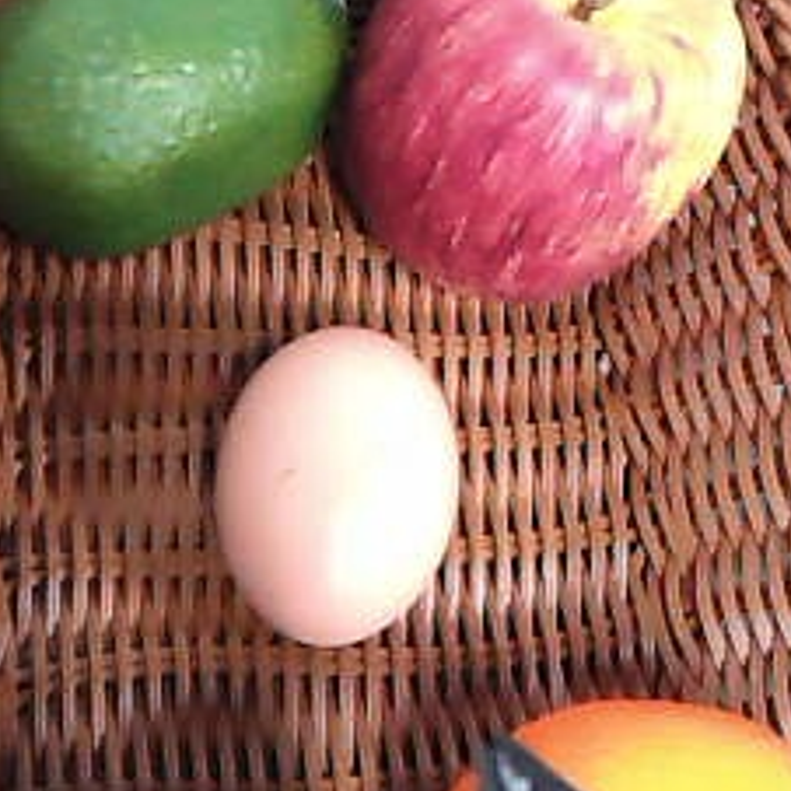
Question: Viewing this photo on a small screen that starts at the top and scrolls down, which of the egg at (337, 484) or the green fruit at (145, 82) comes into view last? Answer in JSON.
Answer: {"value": "the egg"}

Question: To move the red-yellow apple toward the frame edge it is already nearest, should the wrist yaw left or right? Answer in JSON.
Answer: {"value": "left"}

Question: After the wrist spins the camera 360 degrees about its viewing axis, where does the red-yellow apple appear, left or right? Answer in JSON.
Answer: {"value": "right"}

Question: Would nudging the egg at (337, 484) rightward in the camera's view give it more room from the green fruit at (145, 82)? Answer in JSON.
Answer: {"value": "yes"}

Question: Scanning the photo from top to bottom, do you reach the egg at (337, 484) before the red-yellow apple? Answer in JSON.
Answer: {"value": "no"}

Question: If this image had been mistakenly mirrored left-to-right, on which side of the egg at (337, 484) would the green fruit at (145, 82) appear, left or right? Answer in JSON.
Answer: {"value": "right"}

